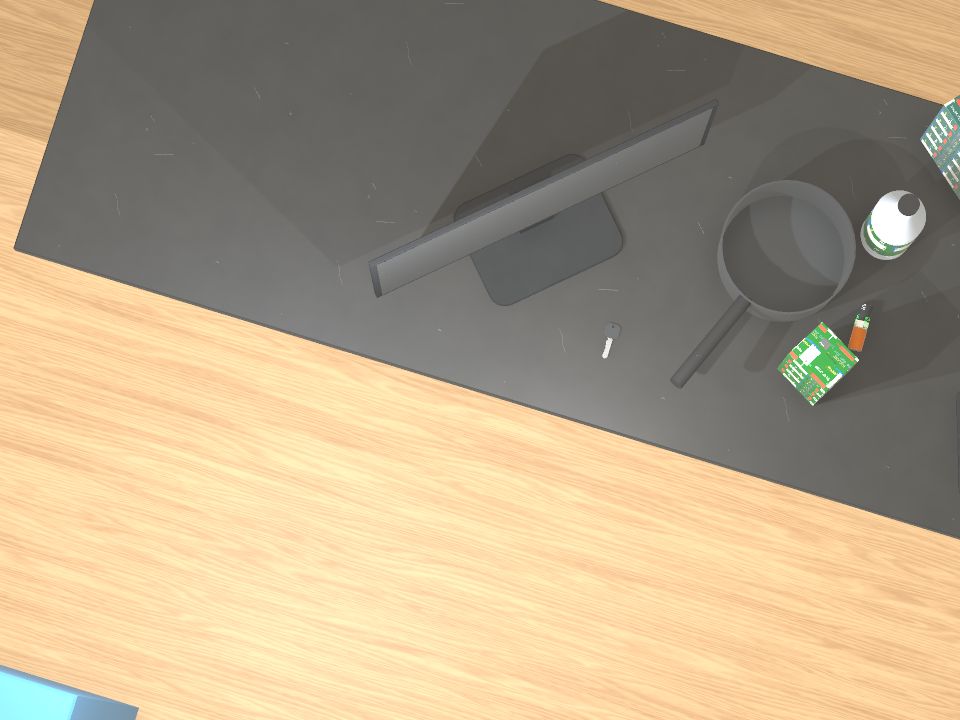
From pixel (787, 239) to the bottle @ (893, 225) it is 0.25 m.
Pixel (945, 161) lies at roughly 5.42 m from the camera.
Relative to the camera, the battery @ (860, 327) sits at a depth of 5.44 m.
